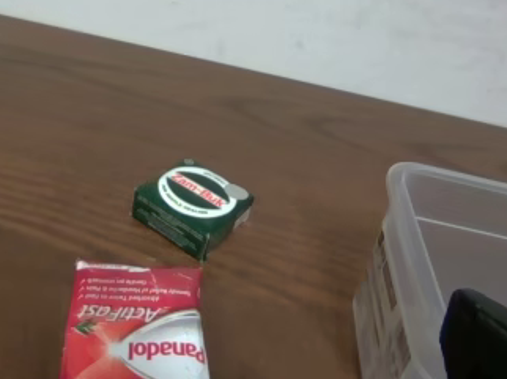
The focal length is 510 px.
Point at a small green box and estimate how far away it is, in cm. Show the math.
Location: (189, 205)
Opposite edges: (155, 180), (231, 231)
Size in pixels = √((231 - 155)² + (231 - 180)²) = 92 px
Actual size ≈ 6.2 cm
Depth = focal length · actual size / size in pixels = 510 · 6.2 / 92 = 34.4 cm
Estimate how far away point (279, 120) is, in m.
0.524
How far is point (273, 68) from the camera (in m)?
0.614
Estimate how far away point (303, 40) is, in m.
0.590
